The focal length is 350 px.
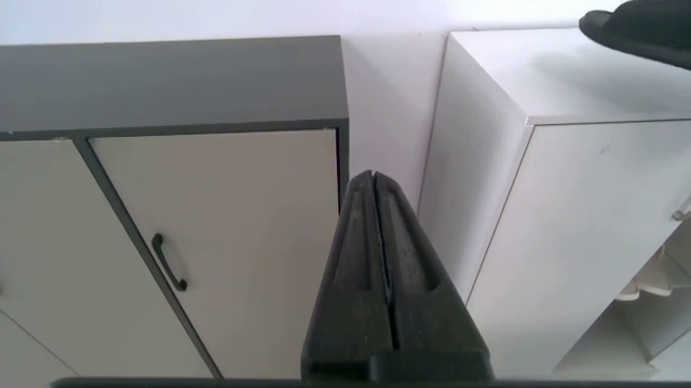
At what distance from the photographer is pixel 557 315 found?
0.645 m

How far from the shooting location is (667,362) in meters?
0.787

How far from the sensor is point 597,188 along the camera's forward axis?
0.452 meters

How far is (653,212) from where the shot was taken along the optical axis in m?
0.488

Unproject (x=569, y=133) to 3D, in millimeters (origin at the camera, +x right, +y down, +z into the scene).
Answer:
(259, -77, 404)

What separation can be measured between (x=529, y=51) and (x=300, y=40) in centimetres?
35.7

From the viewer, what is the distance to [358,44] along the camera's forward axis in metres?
0.620

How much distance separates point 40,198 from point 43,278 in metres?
0.166

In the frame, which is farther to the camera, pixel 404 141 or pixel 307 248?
pixel 404 141

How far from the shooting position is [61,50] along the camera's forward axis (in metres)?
0.580

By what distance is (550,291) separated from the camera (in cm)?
59.4

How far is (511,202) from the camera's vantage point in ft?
1.520

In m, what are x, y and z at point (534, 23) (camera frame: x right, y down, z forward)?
(0.329, -0.306, 0.606)

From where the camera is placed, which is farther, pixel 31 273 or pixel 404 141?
pixel 404 141

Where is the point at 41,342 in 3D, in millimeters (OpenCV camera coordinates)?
(-540, 254, 622)

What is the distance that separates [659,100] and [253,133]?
0.476 meters

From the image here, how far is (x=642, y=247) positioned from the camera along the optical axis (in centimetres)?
53.3

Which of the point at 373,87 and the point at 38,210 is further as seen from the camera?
the point at 373,87

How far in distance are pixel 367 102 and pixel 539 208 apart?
36.7 centimetres

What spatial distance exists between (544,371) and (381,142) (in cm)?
64.2

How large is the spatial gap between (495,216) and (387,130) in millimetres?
321
